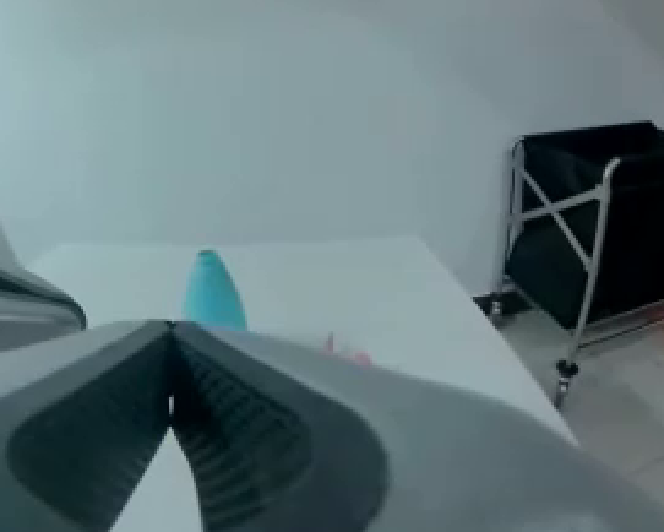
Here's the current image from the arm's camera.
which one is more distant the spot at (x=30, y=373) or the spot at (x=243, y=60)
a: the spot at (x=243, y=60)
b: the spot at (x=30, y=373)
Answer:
a
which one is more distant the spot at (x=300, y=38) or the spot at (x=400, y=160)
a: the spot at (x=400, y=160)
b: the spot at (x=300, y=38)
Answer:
a
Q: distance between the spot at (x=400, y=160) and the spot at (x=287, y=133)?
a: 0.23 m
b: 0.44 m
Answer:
b
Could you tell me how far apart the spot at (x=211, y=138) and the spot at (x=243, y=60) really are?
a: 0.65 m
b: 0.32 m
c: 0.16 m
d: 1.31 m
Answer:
b
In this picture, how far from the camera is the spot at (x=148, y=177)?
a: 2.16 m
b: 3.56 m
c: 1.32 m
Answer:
c
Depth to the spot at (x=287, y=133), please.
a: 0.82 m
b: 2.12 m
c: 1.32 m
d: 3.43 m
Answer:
c
